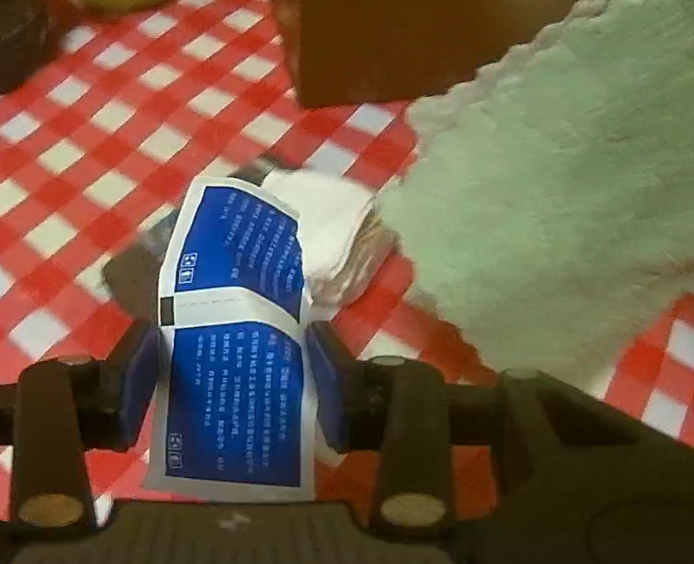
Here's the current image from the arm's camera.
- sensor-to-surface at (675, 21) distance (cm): 14.1
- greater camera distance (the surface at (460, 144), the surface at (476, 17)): surface at (476, 17)
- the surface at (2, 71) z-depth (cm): 42.4
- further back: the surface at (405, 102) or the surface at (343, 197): surface at (405, 102)
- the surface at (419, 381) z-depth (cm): 10.0
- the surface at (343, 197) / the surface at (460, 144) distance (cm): 17.0
